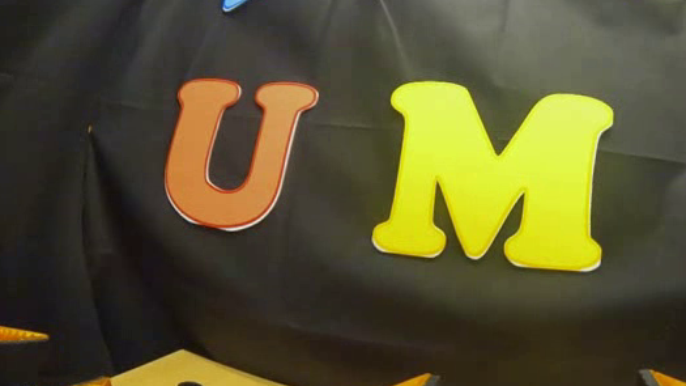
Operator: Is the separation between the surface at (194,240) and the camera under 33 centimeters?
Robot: No
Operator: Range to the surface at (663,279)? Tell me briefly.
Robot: Somewhere near 50.0 centimeters.
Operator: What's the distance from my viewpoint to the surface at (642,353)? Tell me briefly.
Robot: Estimated at 52.0 centimeters.
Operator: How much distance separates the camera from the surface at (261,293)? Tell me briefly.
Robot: 72.7 centimeters from the camera.
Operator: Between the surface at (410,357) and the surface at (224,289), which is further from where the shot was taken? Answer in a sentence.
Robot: The farther one is the surface at (224,289).
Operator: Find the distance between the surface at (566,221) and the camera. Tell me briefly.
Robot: 56.3 centimeters from the camera.
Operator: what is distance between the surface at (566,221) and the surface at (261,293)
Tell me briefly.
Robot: Close to 53.4 centimeters.
